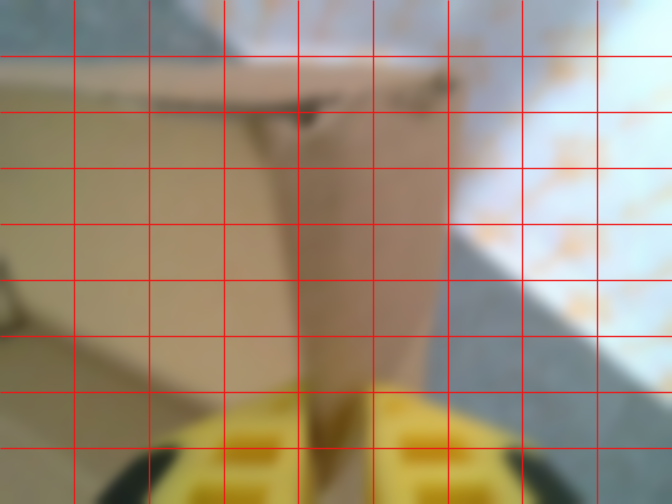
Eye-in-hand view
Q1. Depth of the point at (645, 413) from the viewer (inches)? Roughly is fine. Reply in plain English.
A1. About 19 inches from the camera.

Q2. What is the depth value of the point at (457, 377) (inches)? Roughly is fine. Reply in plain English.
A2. The depth is 16 inches.

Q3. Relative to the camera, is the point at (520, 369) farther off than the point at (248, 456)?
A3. yep

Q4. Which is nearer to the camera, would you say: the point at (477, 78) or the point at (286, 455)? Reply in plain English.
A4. Should be the point at (286, 455).

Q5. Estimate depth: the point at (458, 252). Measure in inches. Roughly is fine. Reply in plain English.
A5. Close to 19 inches.

